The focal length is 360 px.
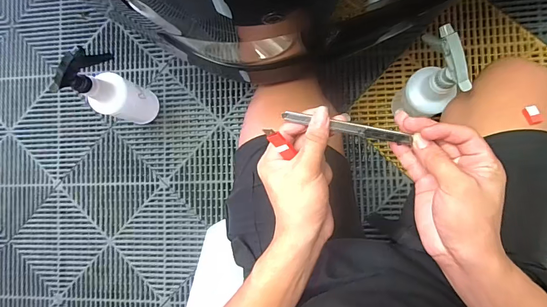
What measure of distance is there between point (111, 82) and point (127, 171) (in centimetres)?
25.7

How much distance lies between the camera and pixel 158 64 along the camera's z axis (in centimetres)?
87.0

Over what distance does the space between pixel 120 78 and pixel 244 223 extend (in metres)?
0.406

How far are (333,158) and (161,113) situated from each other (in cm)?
47.6

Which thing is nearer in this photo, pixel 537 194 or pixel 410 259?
pixel 410 259

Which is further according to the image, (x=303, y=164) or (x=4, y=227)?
(x=4, y=227)

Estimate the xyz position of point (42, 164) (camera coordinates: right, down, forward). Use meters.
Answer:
(-0.578, 0.028, 0.895)

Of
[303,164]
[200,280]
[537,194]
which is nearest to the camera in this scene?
[303,164]

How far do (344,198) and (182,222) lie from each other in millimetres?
441

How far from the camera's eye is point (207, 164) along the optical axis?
2.771 feet

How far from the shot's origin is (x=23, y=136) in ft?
2.984

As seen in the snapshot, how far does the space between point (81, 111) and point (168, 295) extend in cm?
50.1

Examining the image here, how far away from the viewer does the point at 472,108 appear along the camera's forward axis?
526mm

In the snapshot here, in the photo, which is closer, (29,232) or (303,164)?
(303,164)

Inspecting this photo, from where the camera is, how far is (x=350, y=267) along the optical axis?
423 millimetres

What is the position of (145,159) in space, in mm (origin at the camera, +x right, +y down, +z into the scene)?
(-309, 14, 862)

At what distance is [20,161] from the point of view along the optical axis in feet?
2.967

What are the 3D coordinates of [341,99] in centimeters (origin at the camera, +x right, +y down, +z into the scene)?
(15.4, -12.2, 81.0)

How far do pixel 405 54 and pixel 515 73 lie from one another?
30.8 cm

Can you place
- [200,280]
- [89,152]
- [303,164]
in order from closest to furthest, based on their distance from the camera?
1. [303,164]
2. [200,280]
3. [89,152]

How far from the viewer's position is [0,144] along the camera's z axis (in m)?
0.913

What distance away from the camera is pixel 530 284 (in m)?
0.308

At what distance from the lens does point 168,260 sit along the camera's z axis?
0.842 meters
